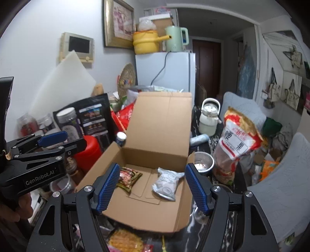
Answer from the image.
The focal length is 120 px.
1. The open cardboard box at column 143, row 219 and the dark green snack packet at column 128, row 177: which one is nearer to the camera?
Looks like the open cardboard box.
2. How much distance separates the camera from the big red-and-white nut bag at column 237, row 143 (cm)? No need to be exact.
About 29cm.
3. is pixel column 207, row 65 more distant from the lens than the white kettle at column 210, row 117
Yes.
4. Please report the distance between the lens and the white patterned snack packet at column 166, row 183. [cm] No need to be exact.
Looks like 33cm.
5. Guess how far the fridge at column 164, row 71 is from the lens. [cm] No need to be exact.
90cm.
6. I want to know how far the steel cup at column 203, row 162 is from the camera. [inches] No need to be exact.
Depth: 17in.
